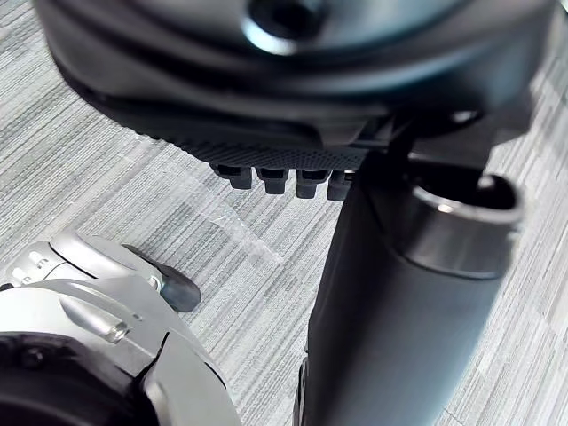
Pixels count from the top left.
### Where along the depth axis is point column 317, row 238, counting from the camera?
About 62.5 centimeters from the camera.

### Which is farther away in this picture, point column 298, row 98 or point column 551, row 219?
Point column 551, row 219 is the more distant one.

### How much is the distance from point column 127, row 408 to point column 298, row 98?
Straight line: 14.5 centimeters.

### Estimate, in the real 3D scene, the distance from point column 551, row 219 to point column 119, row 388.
That's roughly 132.0 centimeters.

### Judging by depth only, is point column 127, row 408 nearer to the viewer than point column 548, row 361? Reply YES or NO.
YES

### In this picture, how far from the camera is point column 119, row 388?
About 12.1 centimeters.

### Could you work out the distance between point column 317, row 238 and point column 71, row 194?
Around 48.9 centimeters, point to point.

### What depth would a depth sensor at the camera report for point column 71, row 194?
Roughly 47.7 centimeters.

